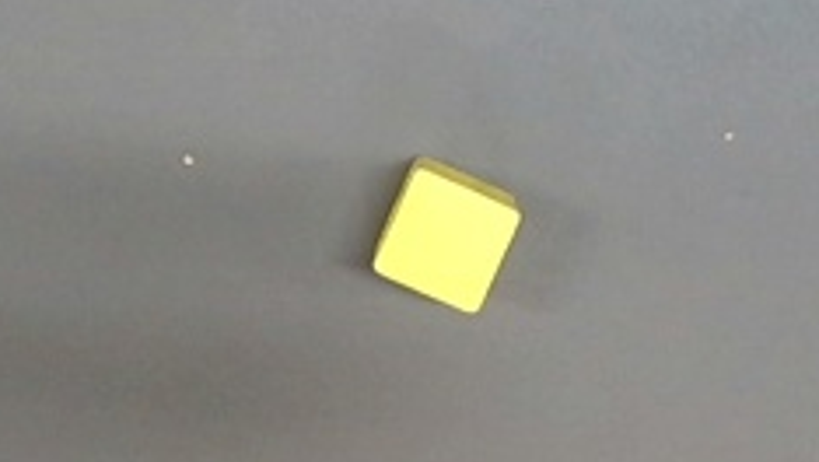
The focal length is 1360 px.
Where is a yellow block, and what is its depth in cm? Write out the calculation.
Position in the image: (449, 229)
Edge pixels: (423, 291), (472, 178)
Size in pixels = √((472 - 423)² + (291 - 178)²) = 123 px
True size ≈ 5.2 cm
Distance = focal length · true size / size in pixels = 1360 · 5.2 / 123 = 57.5 cm
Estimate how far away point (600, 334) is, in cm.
63.1
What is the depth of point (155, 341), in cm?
63.3
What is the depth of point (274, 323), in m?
0.631
